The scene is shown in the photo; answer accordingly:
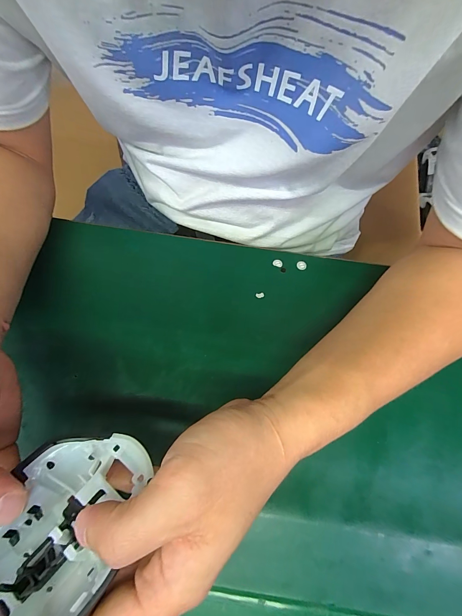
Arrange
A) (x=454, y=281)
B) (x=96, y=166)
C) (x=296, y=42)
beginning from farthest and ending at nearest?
1. (x=96, y=166)
2. (x=454, y=281)
3. (x=296, y=42)

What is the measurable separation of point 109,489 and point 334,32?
0.29m

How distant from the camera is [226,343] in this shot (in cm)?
28.9

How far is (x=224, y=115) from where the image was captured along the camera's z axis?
0.25 metres

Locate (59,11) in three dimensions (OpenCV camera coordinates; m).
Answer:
(-0.116, -0.199, 0.197)

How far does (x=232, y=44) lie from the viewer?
0.19 meters

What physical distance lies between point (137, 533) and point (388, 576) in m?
0.21

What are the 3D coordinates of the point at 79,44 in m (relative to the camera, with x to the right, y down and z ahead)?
(-0.110, -0.192, 0.213)

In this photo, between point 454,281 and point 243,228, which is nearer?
point 454,281

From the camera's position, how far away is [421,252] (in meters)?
0.26

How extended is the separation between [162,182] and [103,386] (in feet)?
0.76

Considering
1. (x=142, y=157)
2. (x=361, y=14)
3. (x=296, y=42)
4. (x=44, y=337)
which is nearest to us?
(x=361, y=14)

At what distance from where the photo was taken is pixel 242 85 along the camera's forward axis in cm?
22.7

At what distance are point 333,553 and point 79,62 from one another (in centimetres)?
42.0

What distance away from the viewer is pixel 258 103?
234 millimetres

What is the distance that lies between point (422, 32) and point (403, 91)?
0.080 feet

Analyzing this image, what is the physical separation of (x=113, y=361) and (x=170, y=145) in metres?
0.23

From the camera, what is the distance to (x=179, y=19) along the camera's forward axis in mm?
195

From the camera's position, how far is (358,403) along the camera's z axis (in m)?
0.18

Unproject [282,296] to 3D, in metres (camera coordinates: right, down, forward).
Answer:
(0.054, -0.012, 0.308)

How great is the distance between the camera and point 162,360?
27.6 centimetres

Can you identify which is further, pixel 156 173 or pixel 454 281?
pixel 156 173

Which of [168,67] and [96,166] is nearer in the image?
[168,67]
